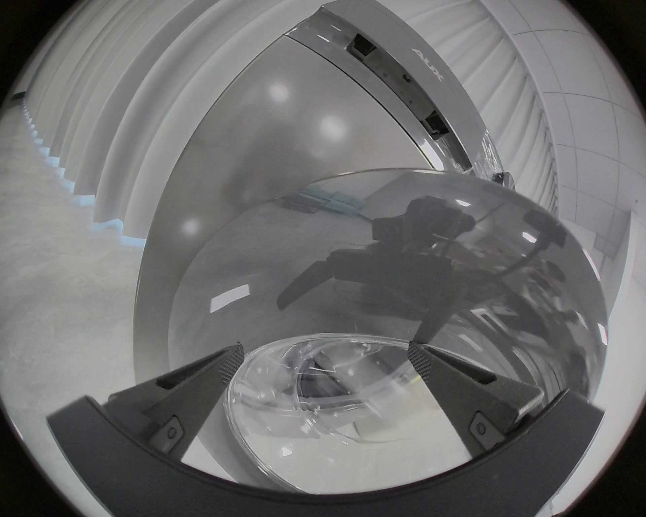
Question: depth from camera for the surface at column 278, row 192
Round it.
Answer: 14 centimeters

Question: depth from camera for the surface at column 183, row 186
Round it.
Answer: 12 centimeters

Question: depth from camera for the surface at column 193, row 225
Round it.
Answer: 14 centimeters

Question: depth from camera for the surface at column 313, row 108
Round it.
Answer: 12 centimeters

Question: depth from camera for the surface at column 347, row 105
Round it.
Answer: 12 centimeters

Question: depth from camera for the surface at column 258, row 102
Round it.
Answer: 11 centimeters

